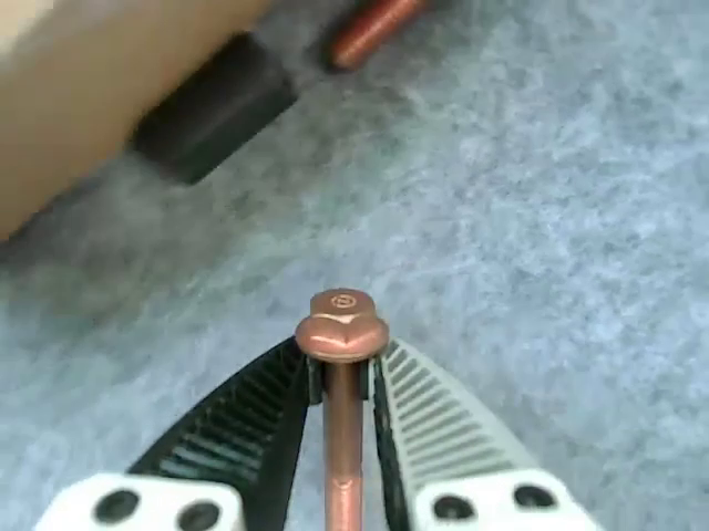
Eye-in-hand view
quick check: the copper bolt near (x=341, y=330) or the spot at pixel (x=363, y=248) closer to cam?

the copper bolt near (x=341, y=330)

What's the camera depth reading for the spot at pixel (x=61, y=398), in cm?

~14.6 cm

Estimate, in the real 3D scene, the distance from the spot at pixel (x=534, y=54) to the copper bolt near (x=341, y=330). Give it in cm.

~7.6 cm

